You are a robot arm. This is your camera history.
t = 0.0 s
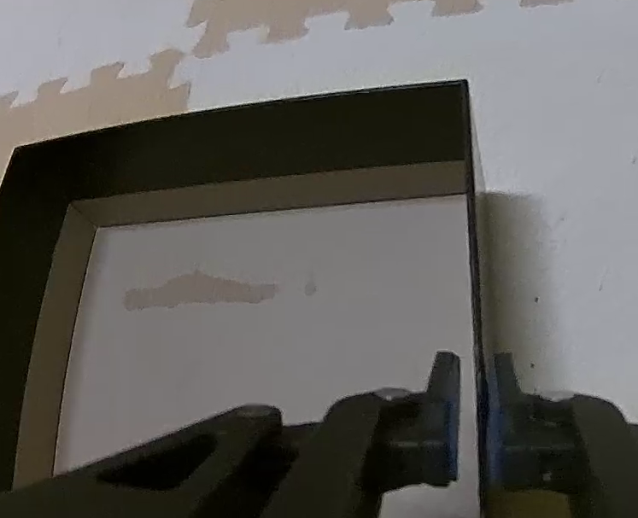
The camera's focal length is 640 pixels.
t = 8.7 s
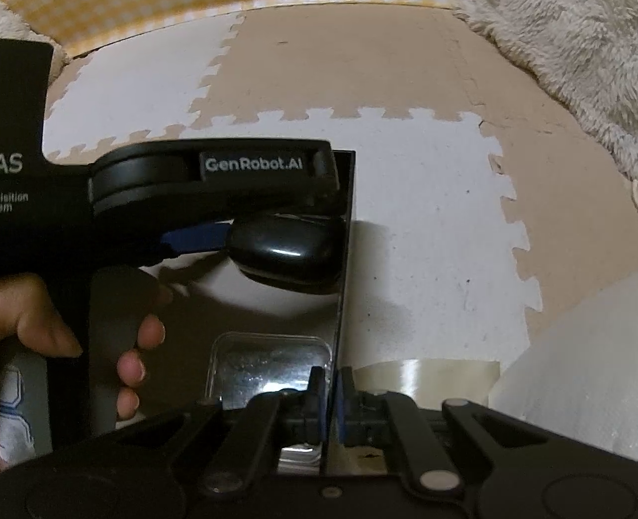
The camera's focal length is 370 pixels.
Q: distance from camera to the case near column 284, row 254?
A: Approximately 0.223 m
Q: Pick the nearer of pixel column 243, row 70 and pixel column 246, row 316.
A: Pixel column 246, row 316
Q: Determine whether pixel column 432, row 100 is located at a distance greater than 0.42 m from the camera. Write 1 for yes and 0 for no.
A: 0
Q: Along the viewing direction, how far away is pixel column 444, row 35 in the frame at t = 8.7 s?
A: Approximately 0.393 m
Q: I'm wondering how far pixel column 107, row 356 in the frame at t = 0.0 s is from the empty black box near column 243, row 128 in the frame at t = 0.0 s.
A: Approximately 0.121 m
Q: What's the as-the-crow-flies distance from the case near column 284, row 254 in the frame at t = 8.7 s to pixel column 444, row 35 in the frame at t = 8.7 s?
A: Approximately 0.378 m
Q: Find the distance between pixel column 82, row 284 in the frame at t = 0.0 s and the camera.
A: Approximately 0.295 m
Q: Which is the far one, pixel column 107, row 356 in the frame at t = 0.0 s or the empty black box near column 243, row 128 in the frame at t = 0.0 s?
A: Pixel column 107, row 356 in the frame at t = 0.0 s
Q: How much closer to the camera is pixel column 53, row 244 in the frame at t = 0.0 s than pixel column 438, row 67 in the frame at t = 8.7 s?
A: 0.076 m
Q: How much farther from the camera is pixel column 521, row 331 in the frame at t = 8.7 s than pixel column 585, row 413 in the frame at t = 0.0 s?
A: 0.127 m
